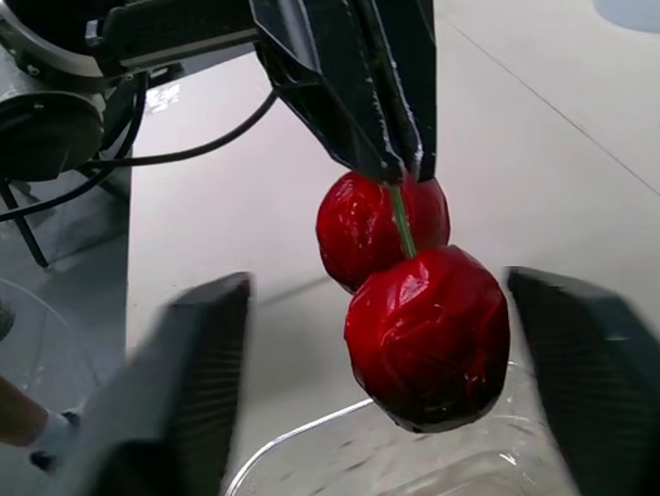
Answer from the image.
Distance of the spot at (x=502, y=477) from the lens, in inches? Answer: About 9.1 inches
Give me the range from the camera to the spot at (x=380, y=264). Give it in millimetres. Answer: About 93 millimetres
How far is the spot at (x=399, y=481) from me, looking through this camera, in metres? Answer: About 0.245 metres
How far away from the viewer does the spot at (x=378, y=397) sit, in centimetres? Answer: About 8.2 centimetres
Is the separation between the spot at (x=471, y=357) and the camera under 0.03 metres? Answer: No
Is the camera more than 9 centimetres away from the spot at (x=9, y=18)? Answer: Yes
